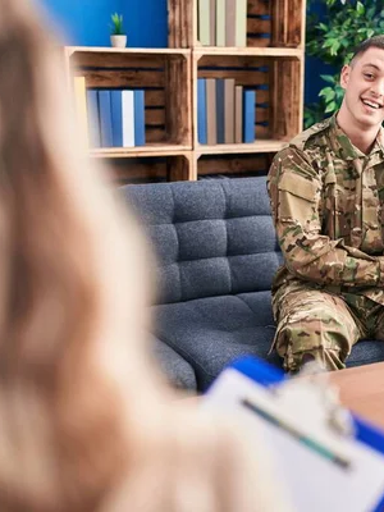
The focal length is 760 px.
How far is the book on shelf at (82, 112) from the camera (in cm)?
311.8
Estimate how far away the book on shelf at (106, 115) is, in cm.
320.9
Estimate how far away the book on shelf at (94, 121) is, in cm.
317.6
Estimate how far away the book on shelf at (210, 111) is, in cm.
342.8
